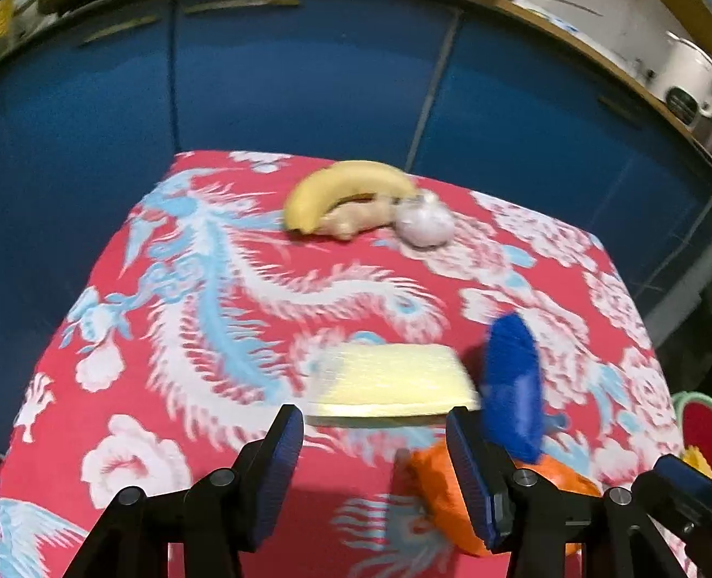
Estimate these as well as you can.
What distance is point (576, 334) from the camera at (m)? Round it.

0.25 metres

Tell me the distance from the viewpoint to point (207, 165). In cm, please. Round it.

34 centimetres

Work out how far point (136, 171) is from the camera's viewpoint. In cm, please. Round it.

45 centimetres

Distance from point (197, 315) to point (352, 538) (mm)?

165 millimetres

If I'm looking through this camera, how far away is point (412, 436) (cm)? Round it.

17 centimetres

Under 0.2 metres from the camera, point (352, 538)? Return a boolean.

True

